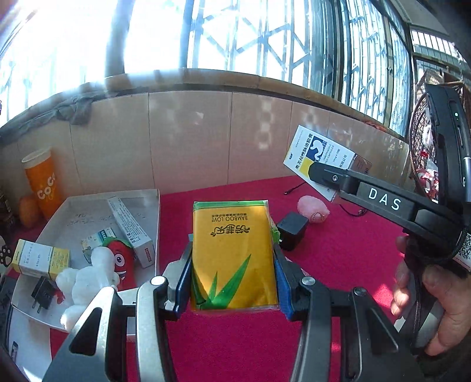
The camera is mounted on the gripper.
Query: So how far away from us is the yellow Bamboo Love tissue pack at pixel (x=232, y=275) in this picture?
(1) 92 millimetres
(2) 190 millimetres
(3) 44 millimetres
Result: 1
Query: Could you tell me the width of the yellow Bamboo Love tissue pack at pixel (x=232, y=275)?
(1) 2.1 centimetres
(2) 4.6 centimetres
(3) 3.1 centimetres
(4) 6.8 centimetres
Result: 2
